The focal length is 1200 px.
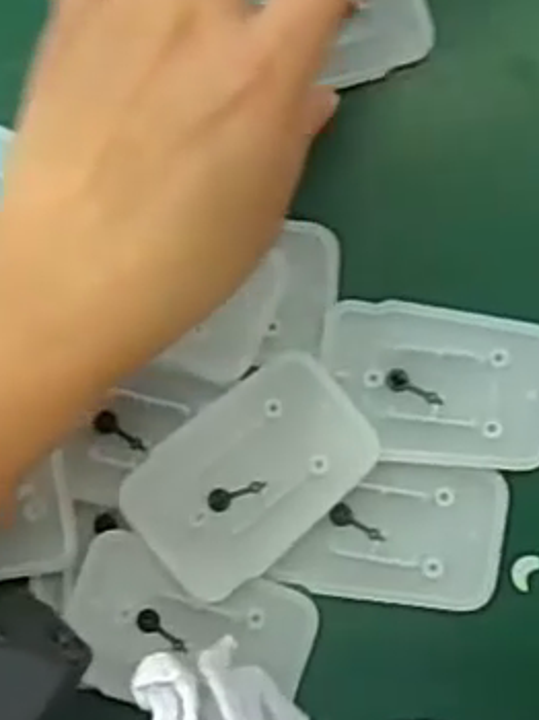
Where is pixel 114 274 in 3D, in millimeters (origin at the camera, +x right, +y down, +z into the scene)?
(-36, -20, 278)

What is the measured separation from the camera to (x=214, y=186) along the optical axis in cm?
28.6

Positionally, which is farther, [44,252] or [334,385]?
[334,385]

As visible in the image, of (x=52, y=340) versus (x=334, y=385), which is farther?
(x=334, y=385)

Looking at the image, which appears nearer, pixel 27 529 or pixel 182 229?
pixel 182 229

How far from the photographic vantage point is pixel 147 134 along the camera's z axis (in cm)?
27.9

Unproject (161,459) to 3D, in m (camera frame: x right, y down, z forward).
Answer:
(-0.031, 0.028, 0.347)

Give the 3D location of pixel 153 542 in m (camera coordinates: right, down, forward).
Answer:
(-0.033, 0.052, 0.347)

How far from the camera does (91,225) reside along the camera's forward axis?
10.87 inches

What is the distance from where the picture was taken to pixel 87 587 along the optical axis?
350 millimetres

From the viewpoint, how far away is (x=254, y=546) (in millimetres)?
347

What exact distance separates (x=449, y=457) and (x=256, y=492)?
5.7cm

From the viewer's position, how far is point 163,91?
28.2cm

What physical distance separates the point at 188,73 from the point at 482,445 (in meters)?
0.140

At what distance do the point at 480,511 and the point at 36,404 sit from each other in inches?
5.52

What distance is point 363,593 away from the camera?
1.158 ft

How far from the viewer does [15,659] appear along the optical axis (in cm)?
28.5

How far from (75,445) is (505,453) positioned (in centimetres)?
12.4

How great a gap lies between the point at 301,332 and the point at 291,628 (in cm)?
8.6

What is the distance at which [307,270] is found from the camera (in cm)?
35.4

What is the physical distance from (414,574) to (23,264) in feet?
0.494
